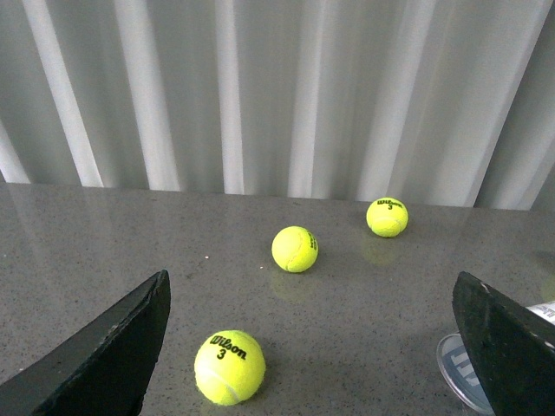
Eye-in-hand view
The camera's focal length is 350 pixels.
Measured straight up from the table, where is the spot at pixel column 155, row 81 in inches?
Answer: 8.5 inches
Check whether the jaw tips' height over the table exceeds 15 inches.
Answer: No
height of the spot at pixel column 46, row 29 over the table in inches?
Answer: 11.2 inches
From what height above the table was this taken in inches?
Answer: 13.2 inches
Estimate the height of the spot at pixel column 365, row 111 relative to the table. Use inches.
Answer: 7.1 inches
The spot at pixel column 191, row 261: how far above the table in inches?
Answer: 0.0 inches
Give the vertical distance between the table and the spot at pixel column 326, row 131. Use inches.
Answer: 5.7 inches
